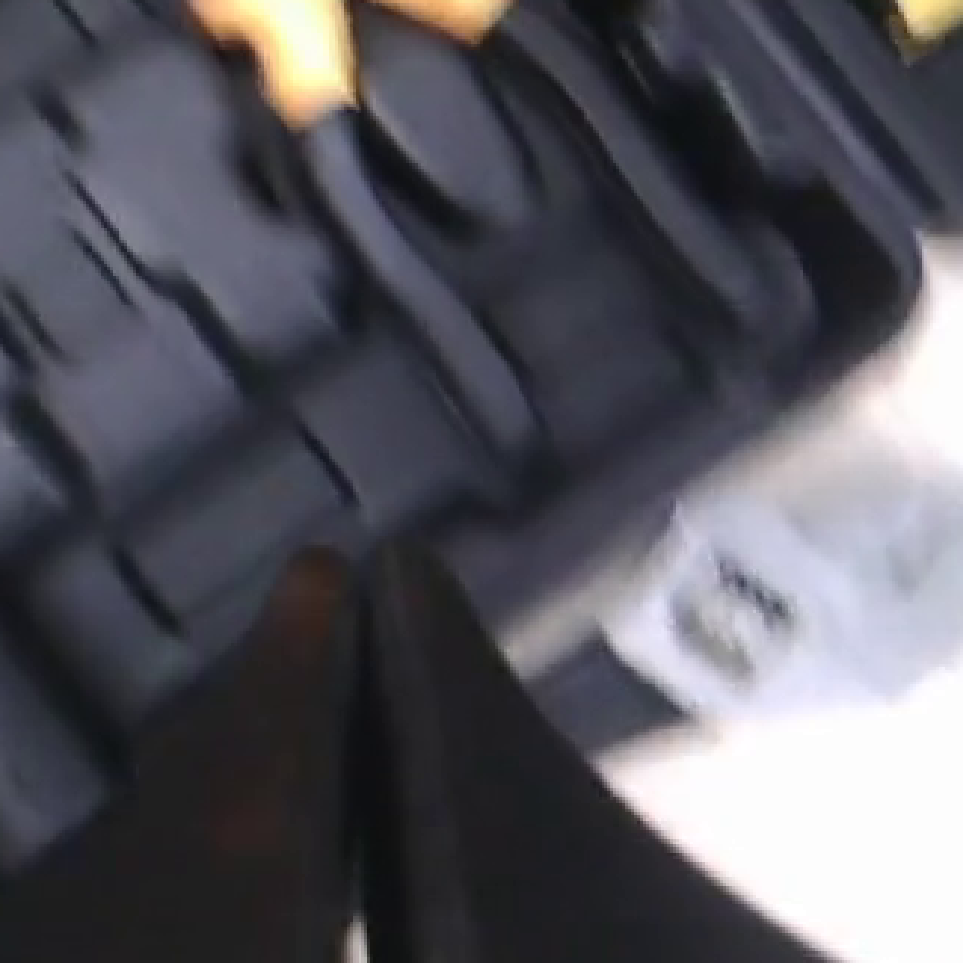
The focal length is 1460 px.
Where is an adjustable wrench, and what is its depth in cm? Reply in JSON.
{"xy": [801, 585], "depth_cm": 23.1}
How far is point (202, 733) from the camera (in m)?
0.09
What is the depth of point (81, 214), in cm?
21.8
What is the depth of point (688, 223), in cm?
22.5
